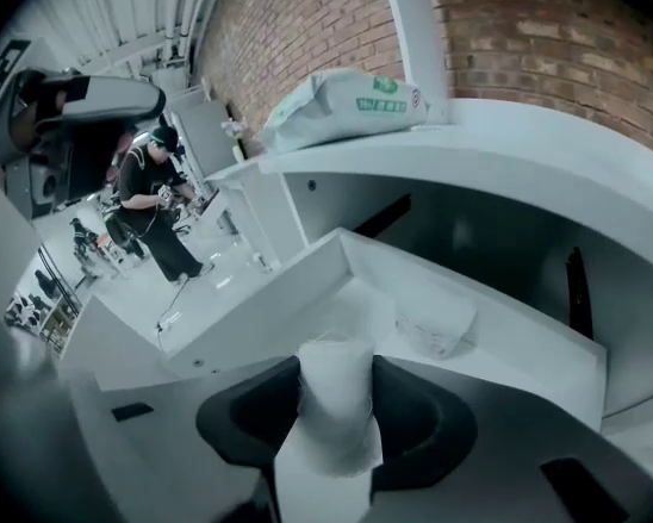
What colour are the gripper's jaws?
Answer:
The gripper's jaws are black.
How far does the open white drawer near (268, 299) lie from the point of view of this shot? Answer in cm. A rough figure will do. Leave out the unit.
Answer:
21
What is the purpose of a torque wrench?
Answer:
A torque wrench is used to tighten a fastener to a specified torque.
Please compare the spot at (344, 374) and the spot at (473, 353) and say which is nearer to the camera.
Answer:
spot at (344, 374)
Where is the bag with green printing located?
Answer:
The bag is on top of the white furniture, above the open compartment.
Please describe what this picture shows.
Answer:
A gripper holds a white, roll-like object in front of an open white drawer, with a printed bag on top of the furniture and a person in dark clothing standing in the background.
